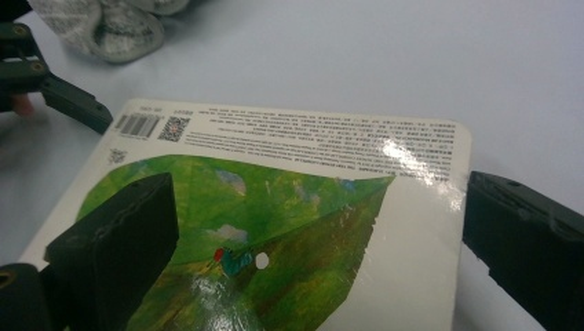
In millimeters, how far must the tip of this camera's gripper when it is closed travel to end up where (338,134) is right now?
24

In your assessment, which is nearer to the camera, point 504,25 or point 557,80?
point 557,80

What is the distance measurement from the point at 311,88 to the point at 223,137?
0.061 m

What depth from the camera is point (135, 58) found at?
8.74 inches

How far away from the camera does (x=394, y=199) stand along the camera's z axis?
99mm

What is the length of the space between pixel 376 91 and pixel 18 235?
21.7cm

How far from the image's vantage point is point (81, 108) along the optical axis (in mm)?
172

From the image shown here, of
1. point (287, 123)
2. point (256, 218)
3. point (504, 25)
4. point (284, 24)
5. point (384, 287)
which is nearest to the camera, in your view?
point (384, 287)

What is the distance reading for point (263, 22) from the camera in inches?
8.35

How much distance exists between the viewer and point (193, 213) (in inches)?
4.65

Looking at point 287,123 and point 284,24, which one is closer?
point 287,123

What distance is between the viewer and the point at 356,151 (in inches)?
4.40

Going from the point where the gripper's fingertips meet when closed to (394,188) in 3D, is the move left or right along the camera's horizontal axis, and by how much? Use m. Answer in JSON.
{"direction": "right", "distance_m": 0.026}

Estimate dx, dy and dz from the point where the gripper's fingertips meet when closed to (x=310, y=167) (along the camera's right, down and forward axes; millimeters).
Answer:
(-1, -8, 3)

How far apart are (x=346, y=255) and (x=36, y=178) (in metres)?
0.201

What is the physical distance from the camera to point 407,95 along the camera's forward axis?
158 millimetres

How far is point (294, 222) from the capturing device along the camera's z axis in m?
0.104

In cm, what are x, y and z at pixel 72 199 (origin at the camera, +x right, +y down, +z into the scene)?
(-11.0, 1.7, 14.9)

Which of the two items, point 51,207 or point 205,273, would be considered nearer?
point 205,273

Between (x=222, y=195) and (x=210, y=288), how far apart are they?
1.42 inches

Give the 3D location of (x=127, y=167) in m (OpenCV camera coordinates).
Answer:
(-0.082, 0.001, 0.149)

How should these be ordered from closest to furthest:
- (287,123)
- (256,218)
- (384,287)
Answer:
(384,287) → (256,218) → (287,123)

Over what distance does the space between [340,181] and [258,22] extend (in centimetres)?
15.7

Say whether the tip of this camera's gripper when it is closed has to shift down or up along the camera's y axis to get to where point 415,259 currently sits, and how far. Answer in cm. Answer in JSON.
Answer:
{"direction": "down", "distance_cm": 2.0}

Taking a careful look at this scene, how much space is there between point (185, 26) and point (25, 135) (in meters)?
0.138

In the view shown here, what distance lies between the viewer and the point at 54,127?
20.6 centimetres

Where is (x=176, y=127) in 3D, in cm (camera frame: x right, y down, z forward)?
(-5.9, -2.0, 15.6)
